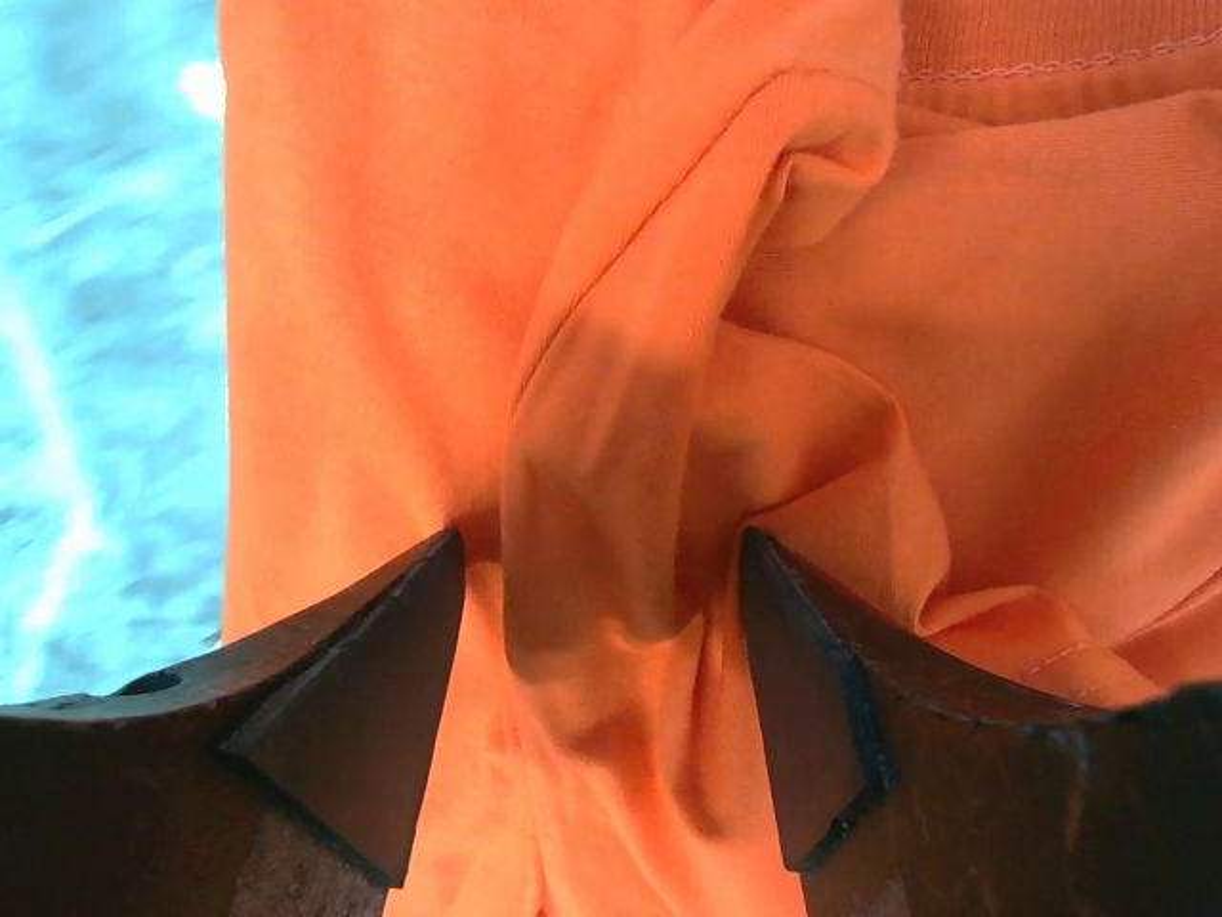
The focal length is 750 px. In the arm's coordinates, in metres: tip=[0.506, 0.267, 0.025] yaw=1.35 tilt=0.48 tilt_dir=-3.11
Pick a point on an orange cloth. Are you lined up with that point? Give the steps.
Orange cloth: at (604, 285)
Spot straight below the gripper: (599, 547)
Error right in the picture: about 0.002 m
Error up in the picture: about 0.053 m
Picture right, in the arm's axes = (cos(yaw), sin(yaw)) = (cos(1.35), sin(1.35)) = (0.219, 0.976)
Picture up, in the arm's axes = (-sin(yaw), cos(yaw)) = (-0.976, 0.219)
Move = error right * picture right + error up * picture up = 0.002 * (0.219, 0.976) + 0.053 * (-0.976, 0.219) = (-0.051, 0.014) m
New position = tip + move = (0.506, 0.267) + (-0.051, 0.014) = (0.455, 0.281) m
Distance to move = sqrt((-0.051)^2 + 0.014^2) = 0.053 m
Lined up (within 0.02 m)? 0.053 >= 0.02, so no
